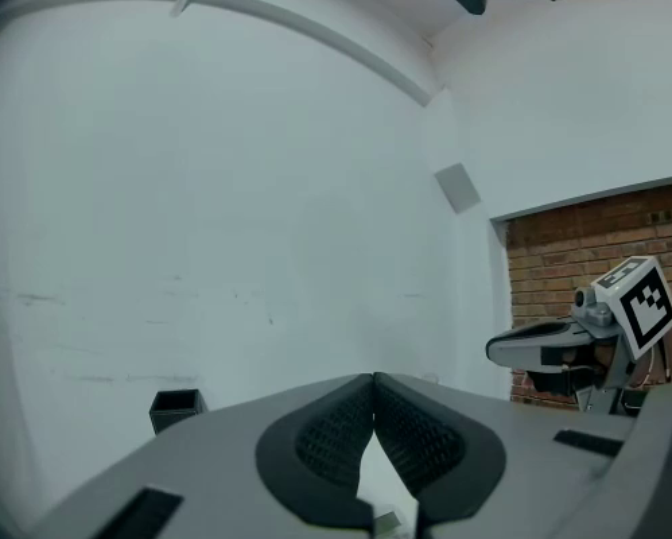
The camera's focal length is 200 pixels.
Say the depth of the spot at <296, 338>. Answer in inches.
approximately 19.7 inches
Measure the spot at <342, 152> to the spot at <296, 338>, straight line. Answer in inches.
approximately 23.2 inches
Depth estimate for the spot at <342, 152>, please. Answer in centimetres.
approximately 63.3 centimetres
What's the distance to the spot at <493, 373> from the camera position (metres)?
approximately 0.692 metres
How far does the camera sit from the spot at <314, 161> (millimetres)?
approximately 580 millimetres
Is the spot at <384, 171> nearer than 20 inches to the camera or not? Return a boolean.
false
